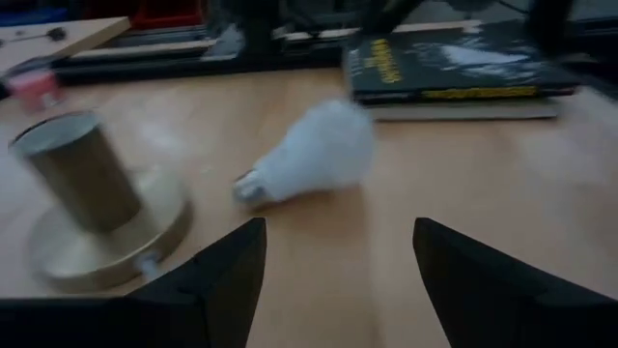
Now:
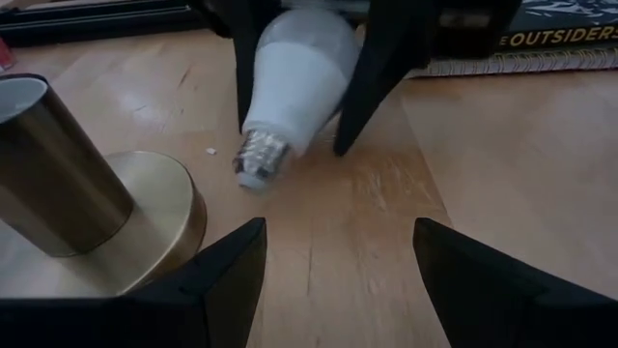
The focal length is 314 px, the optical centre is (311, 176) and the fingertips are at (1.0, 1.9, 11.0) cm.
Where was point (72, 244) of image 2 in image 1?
[100, 225]
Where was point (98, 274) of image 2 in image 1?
[113, 245]
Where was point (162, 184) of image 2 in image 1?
[164, 192]
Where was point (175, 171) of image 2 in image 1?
[174, 183]
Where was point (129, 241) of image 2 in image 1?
[136, 227]
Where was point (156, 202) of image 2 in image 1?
[157, 204]
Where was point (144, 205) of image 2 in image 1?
[148, 205]
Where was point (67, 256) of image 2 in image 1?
[94, 233]
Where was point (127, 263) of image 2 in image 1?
[133, 240]
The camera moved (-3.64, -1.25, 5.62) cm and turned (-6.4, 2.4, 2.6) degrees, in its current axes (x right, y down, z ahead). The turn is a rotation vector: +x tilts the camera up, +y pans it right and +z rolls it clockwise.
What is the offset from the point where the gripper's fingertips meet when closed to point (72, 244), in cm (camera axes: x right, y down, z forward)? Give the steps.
Match in image 1: (100, 225)
Lens distortion: small
Without the rotation = (100, 225) rotated by (6.4, -2.4, -2.6) degrees = (85, 200)
Parallax in y = 200 - 244 = -44 px
Pixels from centre = 200 - 176 = 24 px
Depth = (focal length * move down - pixels from centre * move ahead) / parallax = (314 * (-1.25) - 24 * 5.62) / (-44) = (-392.5 - 134.88) / (-44) = -527.38 / (-44) = 12.0 cm
Right of the camera: about -9.3 cm
Down from the camera: about 2.6 cm
From the fingertips = (right, down, depth) - fingertips = (-9.3, 2.6, 12.0) - (1.0, 1.9, 11.0) = (-10.3, 0.7, 1.0) cm
Between the fingers? no
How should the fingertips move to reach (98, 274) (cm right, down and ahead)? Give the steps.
Match in image 1: (113, 245)
Lens distortion: small
Without the rotation = (113, 245) rotated by (6.4, -2.4, -2.6) degrees = (101, 220)
Parallax in y = 220 - 274 = -54 px
Pixels from centre = 220 - 176 = 44 px
Depth = (focal length * move down - pixels from centre * move ahead) / parallax = (314 * (-1.25) - 44 * 5.62) / (-54) = (-392.5 - 247.28) / (-54) = -639.78 / (-54) = 11.8 cm
Right of the camera = (x - centre x) * depth / focal length = (98 - 311) * 11.8 / 314 = -8.0 cm
Down from the camera = (y - centre y) * depth / focal length = (274 - 176) * 11.8 / 314 = 3.7 cm
From the fingertips = (right, down, depth) - fingertips = (-8.0, 3.7, 11.8) - (1.0, 1.9, 11.0) = (-9.0, 1.8, 0.8) cm
Between the fingers? no
